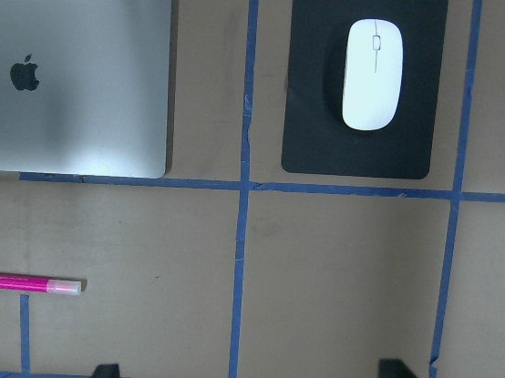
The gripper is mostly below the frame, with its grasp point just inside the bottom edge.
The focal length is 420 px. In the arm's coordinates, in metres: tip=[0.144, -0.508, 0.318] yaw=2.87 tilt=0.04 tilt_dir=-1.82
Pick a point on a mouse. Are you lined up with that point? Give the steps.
Mouse: at (373, 74)
Where the gripper would land: (226, 248)
Offset right in the image ~ 0.154 m
Offset up in the image ~ 0.183 m
Image right, in the arm's axes = (cos(yaw), sin(yaw)) = (cos(2.87), sin(2.87)) = (-0.963, 0.268)
Image up, in the arm's axes = (-sin(yaw), cos(yaw)) = (-0.268, -0.963)
Move = offset right * image right + offset up * image up = 0.154 * (-0.963, 0.268) + 0.183 * (-0.268, -0.963) = (-0.197, -0.135) m
Goal = tip + move = (0.144, -0.508) + (-0.197, -0.135) = (-0.053, -0.643) m
Length of the move = sqrt((-0.197)**2 + (-0.135)**2) = 0.239 m
Lined up (within 0.02 m)? 0.239 >= 0.02, so no
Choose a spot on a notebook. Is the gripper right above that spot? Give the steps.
Notebook: at (59, 119)
Where the gripper would land: (226, 248)
Offset right in the image ~ -0.178 m
Offset up in the image ~ 0.147 m
Image right, in the arm's axes = (cos(yaw), sin(yaw)) = (cos(2.87), sin(2.87)) = (-0.963, 0.268)
Image up, in the arm's axes = (-sin(yaw), cos(yaw)) = (-0.268, -0.963)
Move = offset right * image right + offset up * image up = -0.178 * (-0.963, 0.268) + 0.147 * (-0.268, -0.963) = (0.132, -0.189) m
Goal = tip + move = (0.144, -0.508) + (0.132, -0.189) = (0.276, -0.697) m
Length of the move = sqrt(0.132**2 + (-0.189)**2) = 0.231 m
Lined up (within 0.02 m)? 0.231 >= 0.02, so no
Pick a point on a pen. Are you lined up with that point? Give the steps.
Pen: at (23, 283)
Where the gripper would land: (226, 248)
Offset right in the image ~ -0.232 m
Offset up in the image ~ -0.035 m
Image right, in the arm's axes = (cos(yaw), sin(yaw)) = (cos(2.87), sin(2.87)) = (-0.963, 0.268)
Image up, in the arm's axes = (-sin(yaw), cos(yaw)) = (-0.268, -0.963)
Move = offset right * image right + offset up * image up = -0.232 * (-0.963, 0.268) + (-0.035) * (-0.268, -0.963) = (0.233, -0.028) m
Goal = tip + move = (0.144, -0.508) + (0.233, -0.028) = (0.377, -0.536) m
Length of the move = sqrt(0.233**2 + (-0.028)**2) = 0.235 m
Lined up (within 0.02 m)? 0.235 >= 0.02, so no
